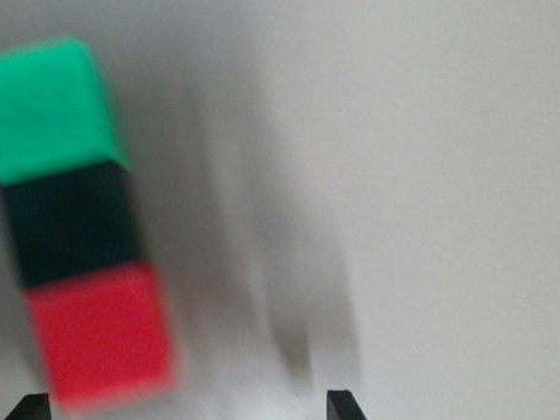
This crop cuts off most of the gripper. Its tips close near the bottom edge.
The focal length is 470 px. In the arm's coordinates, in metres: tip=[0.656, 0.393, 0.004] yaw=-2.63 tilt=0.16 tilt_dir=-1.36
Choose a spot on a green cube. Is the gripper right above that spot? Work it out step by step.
Green cube: at (45, 108)
Going straight down, the gripper lands at: (189, 392)
Error right in the image ~ -0.039 m
Error up in the image ~ 0.093 m
Image right, in the arm's axes = (cos(yaw), sin(yaw)) = (cos(-2.63), sin(-2.63)) = (-0.872, -0.490)
Image up, in the arm's axes = (-sin(yaw), cos(yaw)) = (0.490, -0.872)
Move = error right * image right + error up * image up = -0.039 * (-0.872, -0.490) + 0.093 * (0.490, -0.872) = (0.080, -0.062) m
Goal = tip + move = (0.656, 0.393) + (0.080, -0.062) = (0.736, 0.331) m
Distance to move = sqrt(0.080**2 + (-0.062)**2) = 0.101 m
Lined up (within 0.02 m)? 0.101 >= 0.02, so no
